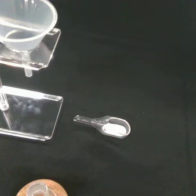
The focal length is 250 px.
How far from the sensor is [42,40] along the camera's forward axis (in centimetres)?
33.8

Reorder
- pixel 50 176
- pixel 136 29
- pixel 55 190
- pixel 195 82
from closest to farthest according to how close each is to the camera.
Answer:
pixel 55 190 → pixel 50 176 → pixel 195 82 → pixel 136 29

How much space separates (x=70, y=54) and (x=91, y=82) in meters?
0.093

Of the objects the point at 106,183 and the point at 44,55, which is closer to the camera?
the point at 44,55

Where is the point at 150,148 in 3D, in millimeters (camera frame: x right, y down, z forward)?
(95, 93, 453)

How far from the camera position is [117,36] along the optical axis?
63.4 centimetres

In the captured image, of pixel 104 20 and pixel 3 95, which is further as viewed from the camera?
pixel 104 20

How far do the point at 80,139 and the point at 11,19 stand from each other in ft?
0.749

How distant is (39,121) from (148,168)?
0.213 metres

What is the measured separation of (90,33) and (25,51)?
13.35 inches

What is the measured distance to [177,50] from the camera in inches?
24.70

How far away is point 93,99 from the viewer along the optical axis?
505 millimetres

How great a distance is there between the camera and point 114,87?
0.531m

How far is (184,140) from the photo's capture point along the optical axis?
0.472 m

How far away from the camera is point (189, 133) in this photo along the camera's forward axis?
0.483 m

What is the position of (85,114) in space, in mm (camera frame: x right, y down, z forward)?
(-24, 33, 481)

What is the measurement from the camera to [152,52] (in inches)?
24.13
